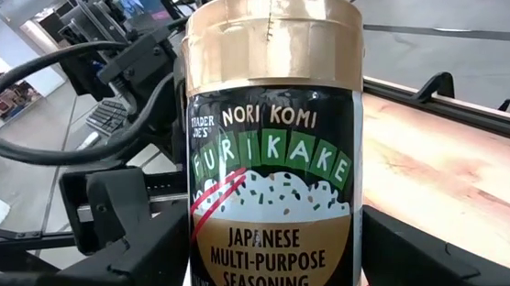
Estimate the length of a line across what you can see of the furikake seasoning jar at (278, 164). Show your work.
Physical size ≈ 5.2 cm
Opposite edges: (186, 164), (361, 164)
Size in the image = 361 − 186 = 175 px
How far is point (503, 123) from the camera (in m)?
0.43
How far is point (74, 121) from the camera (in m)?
3.69
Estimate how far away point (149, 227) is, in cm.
8.0
